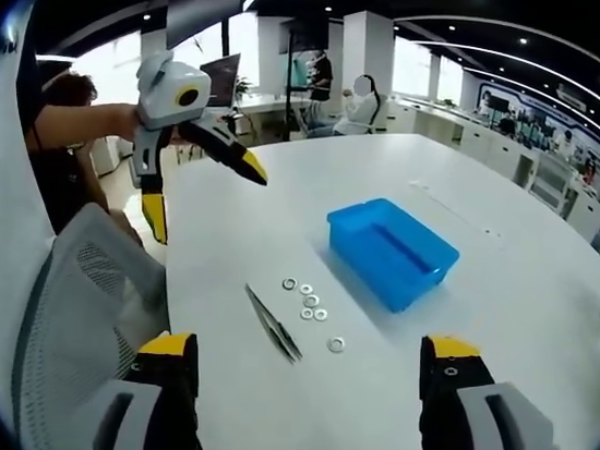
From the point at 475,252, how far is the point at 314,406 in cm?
37.1

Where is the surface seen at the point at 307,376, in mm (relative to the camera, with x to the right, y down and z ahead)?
(5, 150, 193)

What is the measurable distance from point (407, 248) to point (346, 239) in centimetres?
11.9

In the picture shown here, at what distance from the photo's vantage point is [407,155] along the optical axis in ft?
2.443

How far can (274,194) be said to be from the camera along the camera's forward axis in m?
0.491

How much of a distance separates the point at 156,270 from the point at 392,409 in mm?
358

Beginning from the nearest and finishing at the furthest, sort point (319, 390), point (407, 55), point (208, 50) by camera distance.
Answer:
point (319, 390) < point (208, 50) < point (407, 55)

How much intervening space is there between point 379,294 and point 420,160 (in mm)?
629

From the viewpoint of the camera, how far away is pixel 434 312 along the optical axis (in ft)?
0.805

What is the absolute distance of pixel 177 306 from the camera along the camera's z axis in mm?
258

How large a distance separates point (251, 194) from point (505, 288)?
1.745 ft

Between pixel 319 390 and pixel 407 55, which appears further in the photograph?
pixel 407 55

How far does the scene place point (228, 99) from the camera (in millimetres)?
729

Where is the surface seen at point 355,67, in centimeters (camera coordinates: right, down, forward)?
(97.6, -296.8, 348.0)

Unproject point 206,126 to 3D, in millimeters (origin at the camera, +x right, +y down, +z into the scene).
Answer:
(-114, -119, 246)

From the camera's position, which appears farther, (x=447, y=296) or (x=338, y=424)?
(x=447, y=296)

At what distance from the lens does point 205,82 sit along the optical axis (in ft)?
0.632

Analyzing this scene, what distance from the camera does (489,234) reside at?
0.373 m

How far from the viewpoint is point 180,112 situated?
0.204 m

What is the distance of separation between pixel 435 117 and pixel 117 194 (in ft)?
14.254

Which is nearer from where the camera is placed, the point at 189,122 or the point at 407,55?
the point at 189,122

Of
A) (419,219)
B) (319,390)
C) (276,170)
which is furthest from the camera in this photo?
(276,170)

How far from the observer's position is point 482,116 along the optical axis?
3.367m
